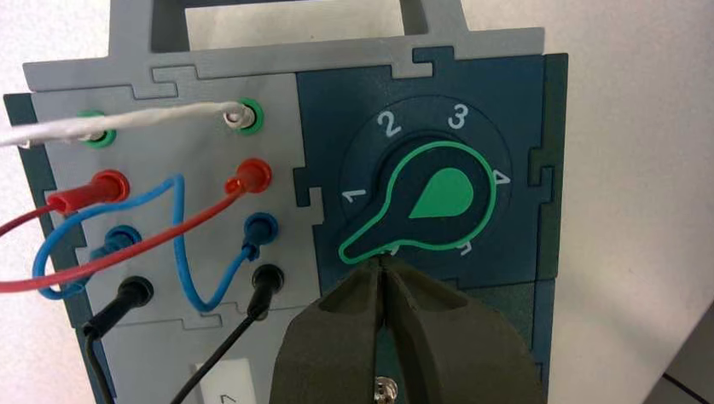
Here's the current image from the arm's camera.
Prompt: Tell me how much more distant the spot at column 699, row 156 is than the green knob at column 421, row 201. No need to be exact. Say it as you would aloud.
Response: Twelve centimetres.

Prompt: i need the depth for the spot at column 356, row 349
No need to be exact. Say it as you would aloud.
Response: Seven centimetres.

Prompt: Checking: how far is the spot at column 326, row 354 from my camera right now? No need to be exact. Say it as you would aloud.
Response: Seven centimetres.

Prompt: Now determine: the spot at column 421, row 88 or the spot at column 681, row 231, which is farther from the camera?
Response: The spot at column 681, row 231.

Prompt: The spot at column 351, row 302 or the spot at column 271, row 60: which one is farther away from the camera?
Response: The spot at column 271, row 60.

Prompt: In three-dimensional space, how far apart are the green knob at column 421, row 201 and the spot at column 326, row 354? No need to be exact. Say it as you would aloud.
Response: Nine centimetres.

